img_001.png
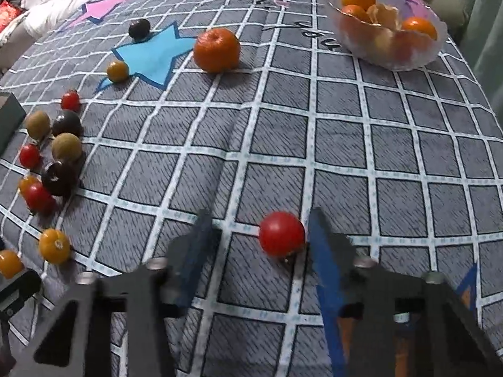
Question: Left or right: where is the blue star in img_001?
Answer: Left.

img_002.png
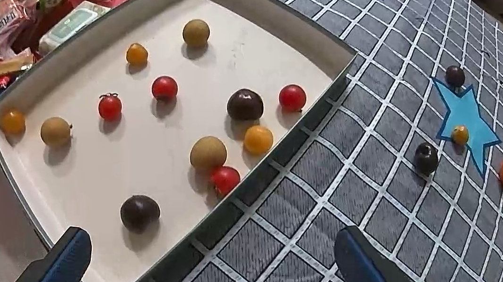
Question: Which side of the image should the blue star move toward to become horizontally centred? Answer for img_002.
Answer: Left.

